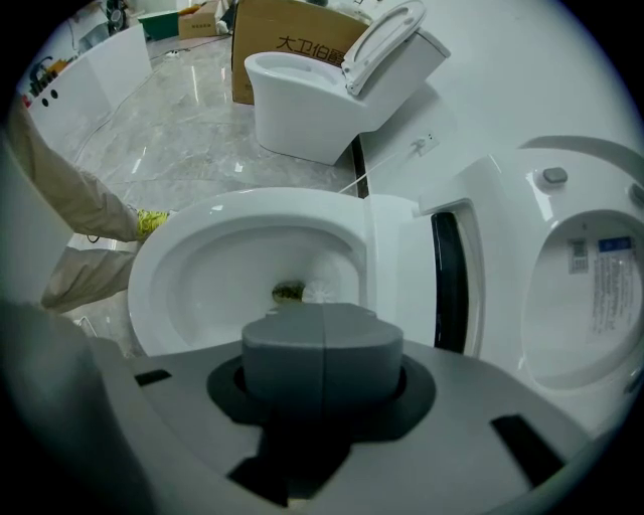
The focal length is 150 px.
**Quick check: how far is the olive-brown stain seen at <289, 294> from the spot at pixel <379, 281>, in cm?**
31 cm

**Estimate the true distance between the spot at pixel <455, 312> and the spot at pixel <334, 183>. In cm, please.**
76 cm

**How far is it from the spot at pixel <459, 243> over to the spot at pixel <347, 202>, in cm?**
19 cm

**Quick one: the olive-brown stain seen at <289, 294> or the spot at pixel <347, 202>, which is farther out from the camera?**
The olive-brown stain seen at <289, 294>

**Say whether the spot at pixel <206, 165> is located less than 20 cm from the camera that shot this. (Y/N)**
N

